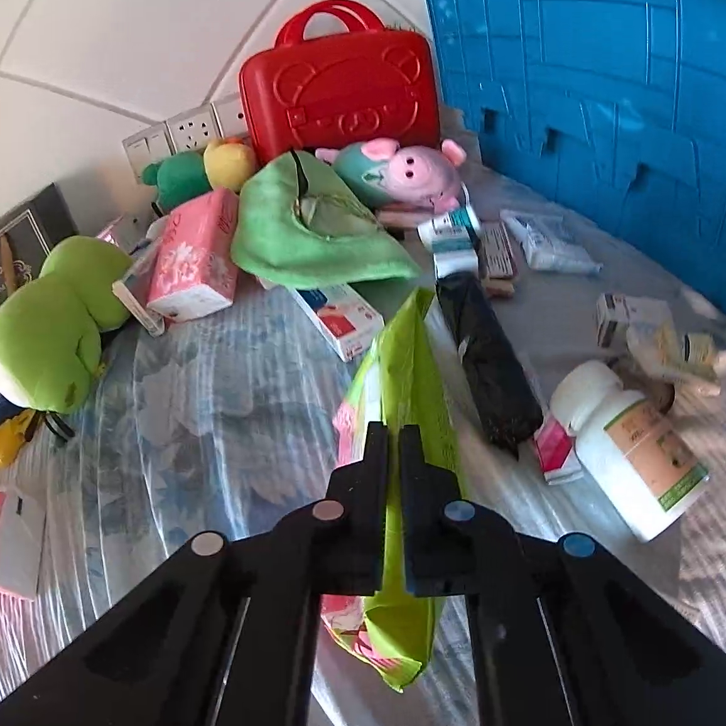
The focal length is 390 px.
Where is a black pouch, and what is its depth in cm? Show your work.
Location: (485, 357)
Edges: (464, 372), (515, 354)
Size in the image = √((515 − 464)² + (372 − 354)²) = 54 px
Real size ≈ 3.5 cm
Distance = focal length × real size / size in the image = 390 × 3.5 / 54 = 25.3 cm
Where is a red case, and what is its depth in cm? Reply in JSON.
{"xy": [341, 93], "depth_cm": 46.5}
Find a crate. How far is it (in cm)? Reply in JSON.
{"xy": [674, 118], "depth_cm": 19.7}
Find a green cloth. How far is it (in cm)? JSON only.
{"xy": [308, 231], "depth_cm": 33.4}
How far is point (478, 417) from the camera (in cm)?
23.6
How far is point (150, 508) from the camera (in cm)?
20.8
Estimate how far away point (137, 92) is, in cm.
42.5
